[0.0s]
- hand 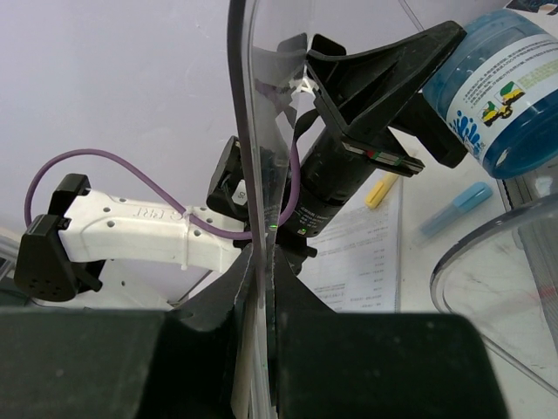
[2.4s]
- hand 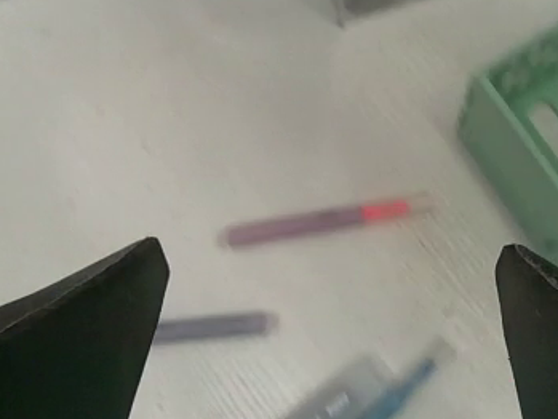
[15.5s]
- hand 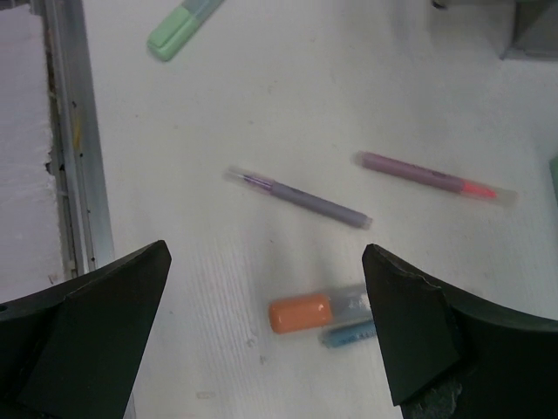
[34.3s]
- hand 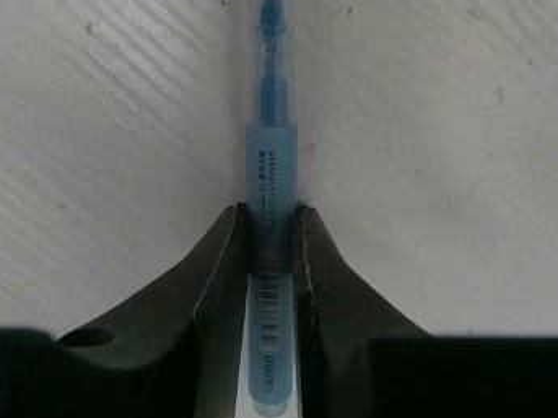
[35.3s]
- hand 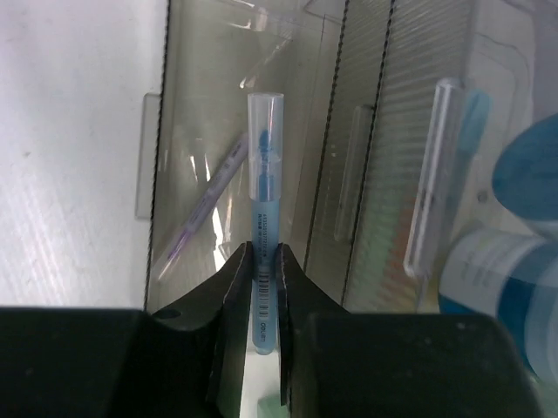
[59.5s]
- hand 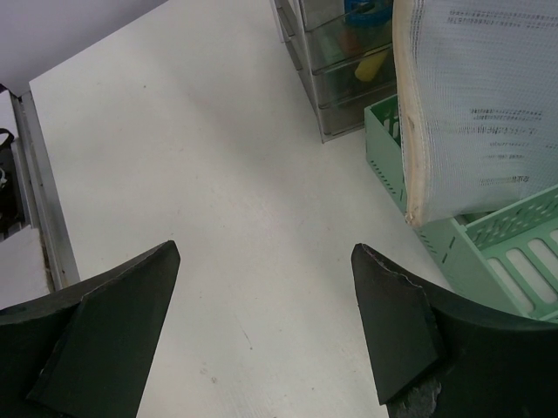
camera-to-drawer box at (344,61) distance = 36.9 centimeters
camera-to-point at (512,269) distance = 32.6 centimeters
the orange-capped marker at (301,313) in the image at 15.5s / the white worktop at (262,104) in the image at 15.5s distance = 17.1 centimeters
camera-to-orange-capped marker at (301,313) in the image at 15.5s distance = 24.7 centimeters
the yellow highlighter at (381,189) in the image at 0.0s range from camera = 56.3 centimeters
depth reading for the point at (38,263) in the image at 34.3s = 15.8 centimeters
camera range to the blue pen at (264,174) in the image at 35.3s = 12.3 centimeters
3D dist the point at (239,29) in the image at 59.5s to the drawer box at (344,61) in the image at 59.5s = 36.5 centimeters
